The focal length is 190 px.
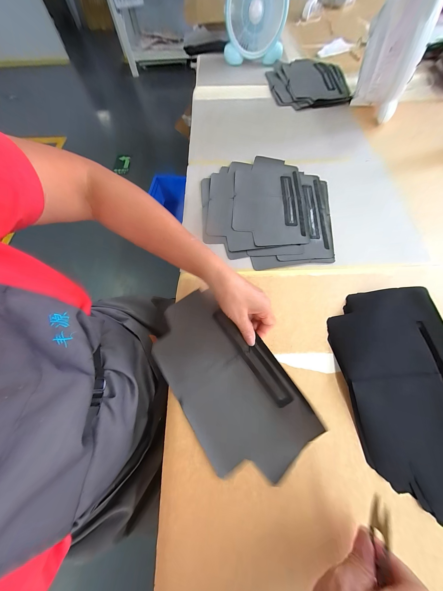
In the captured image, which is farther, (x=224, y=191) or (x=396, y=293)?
(x=224, y=191)

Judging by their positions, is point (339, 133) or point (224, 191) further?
point (339, 133)

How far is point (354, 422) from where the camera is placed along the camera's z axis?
0.918 ft

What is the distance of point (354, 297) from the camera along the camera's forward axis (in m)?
0.357

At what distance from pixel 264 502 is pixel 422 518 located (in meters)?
0.197

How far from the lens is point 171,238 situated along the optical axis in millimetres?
253

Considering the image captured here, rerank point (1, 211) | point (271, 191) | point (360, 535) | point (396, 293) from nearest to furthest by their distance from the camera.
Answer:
1. point (1, 211)
2. point (360, 535)
3. point (396, 293)
4. point (271, 191)

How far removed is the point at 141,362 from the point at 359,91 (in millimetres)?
951

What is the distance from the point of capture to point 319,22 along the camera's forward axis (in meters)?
0.848

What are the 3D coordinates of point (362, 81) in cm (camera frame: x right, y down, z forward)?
(41.4, -62.8, 55.4)

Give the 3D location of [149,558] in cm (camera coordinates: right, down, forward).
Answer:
(-33.3, 121.4, 87.0)

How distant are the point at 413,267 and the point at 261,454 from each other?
448 millimetres

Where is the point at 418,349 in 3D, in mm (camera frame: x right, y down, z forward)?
(307, 84, 294)

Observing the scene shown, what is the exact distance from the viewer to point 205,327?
32.1cm

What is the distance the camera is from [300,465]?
0.854 feet

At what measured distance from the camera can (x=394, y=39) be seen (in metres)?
0.455

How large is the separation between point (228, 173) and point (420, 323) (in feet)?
1.719

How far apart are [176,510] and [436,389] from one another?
1.294ft

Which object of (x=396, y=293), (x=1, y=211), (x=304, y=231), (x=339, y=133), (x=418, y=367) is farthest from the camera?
(x=339, y=133)

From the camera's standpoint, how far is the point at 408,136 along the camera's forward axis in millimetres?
545

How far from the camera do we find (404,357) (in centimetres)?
29.3

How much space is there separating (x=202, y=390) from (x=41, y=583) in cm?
21.0

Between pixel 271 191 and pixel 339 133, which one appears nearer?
pixel 271 191
